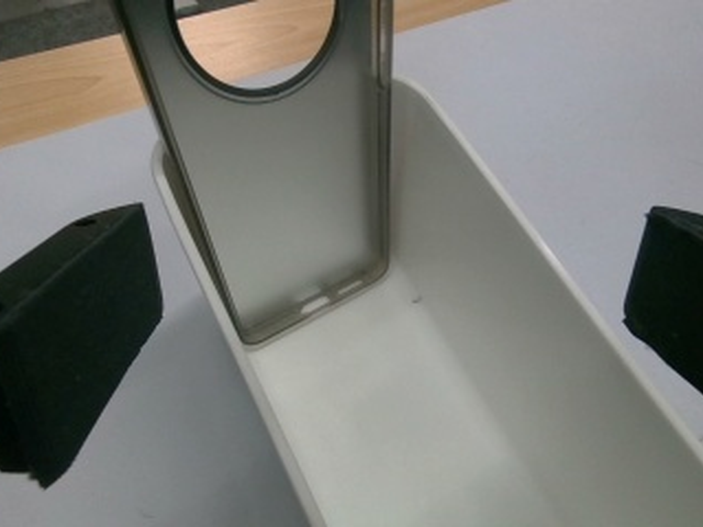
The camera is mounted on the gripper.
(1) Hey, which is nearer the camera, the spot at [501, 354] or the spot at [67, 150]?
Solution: spot at [501, 354]
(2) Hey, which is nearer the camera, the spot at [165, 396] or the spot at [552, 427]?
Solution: spot at [552, 427]
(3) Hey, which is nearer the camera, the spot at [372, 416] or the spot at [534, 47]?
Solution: spot at [372, 416]
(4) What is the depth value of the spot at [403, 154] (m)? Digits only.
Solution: 0.191
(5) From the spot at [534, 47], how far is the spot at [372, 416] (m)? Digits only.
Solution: 0.292
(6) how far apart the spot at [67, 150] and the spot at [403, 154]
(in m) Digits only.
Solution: 0.188
